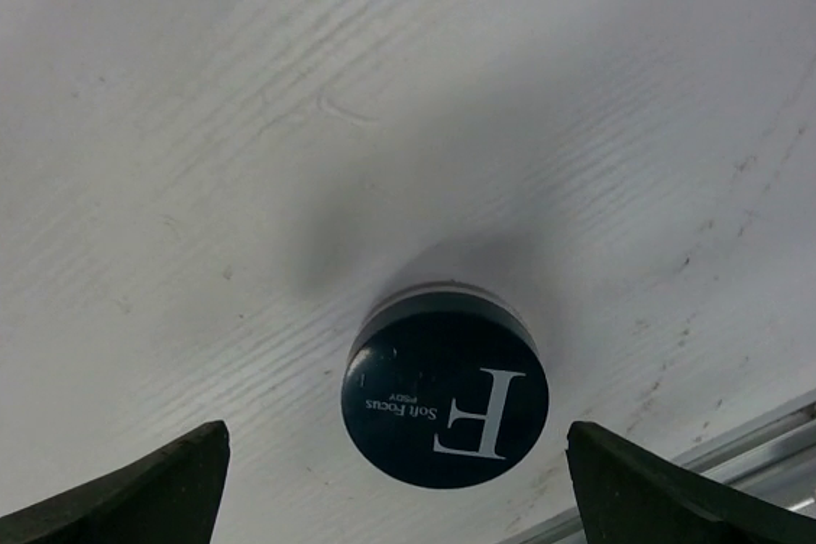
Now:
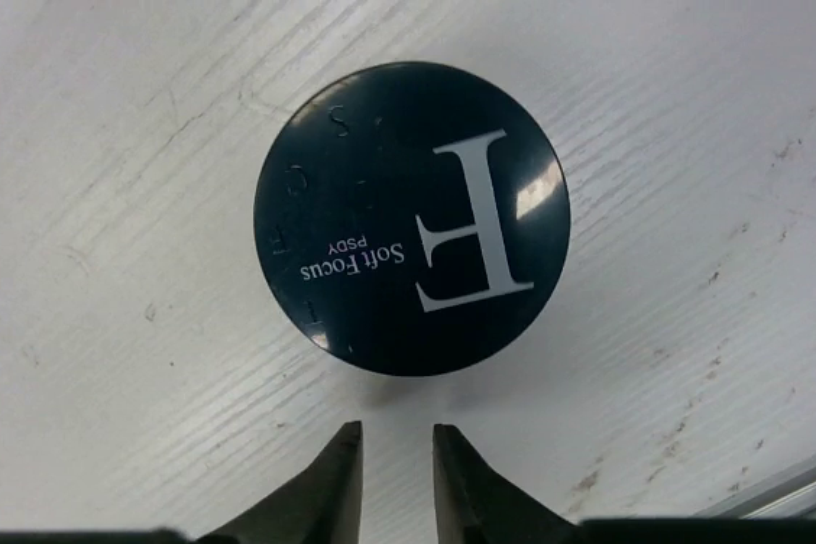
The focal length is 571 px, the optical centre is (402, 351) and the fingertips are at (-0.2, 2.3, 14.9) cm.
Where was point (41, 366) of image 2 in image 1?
[131, 314]
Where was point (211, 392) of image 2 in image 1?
[272, 341]
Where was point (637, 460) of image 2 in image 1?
[620, 412]
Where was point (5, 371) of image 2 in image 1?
[99, 317]
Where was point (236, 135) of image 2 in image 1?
[313, 131]
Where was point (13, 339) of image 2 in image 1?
[111, 291]
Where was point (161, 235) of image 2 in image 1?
[245, 210]
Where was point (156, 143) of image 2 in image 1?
[248, 135]
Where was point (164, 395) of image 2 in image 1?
[232, 342]
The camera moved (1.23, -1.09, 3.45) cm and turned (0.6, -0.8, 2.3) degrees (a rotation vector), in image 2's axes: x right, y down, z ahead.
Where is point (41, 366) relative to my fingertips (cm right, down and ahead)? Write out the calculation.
In image 1: (131, 314)
Lens distortion: small
With the camera's turn undone = (131, 314) rotated by (-0.6, 0.8, -2.3) degrees = (140, 331)
Parallax in x = 140 − 41 = 99 px
Pixels from centre = 140 − 402 = -262 px
Depth = (focal length × move right − pixels from centre × move ahead) / parallax = (571 × 1.23 − (-262) × 3.45) / 99 = (702.33 − (-903.9)) / 99 = 1606.23 / 99 = 16.2 cm
Right of the camera = (x − centre x) × depth / focal length = (41 − 402) × 16.2 / 571 = -10.2 cm
Down from the camera = (y − centre y) × depth / focal length = (366 − 351) × 16.2 / 571 = 0.4 cm
Offset = (right, down, depth) − fingertips = (-10.2, 0.4, 16.2) − (-0.2, 2.3, 14.9) = (-10.0, -1.9, 1.3) cm
Between the fingers? no
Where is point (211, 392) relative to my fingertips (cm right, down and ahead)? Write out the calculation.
In image 1: (272, 341)
Lens distortion: small
With the camera's turn undone = (272, 341) rotated by (-0.6, 0.8, -2.3) degrees = (280, 352)
Parallax in x = 280 − 211 = 69 px
Pixels from centre = 280 − 402 = -122 px
Depth = (focal length × move right − pixels from centre × move ahead) / parallax = (571 × 1.23 − (-122) × 3.45) / 69 = (702.33 − (-420.9)) / 69 = 1123.23 / 69 = 16.3 cm
Right of the camera = (x − centre x) × depth / focal length = (211 − 402) × 16.3 / 571 = -5.5 cm
Down from the camera = (y − centre y) × depth / focal length = (392 − 351) × 16.3 / 571 = 1.2 cm
Offset = (right, down, depth) − fingertips = (-5.5, 1.2, 16.3) − (-0.2, 2.3, 14.9) = (-5.3, -1.1, 1.4) cm
Between the fingers? no
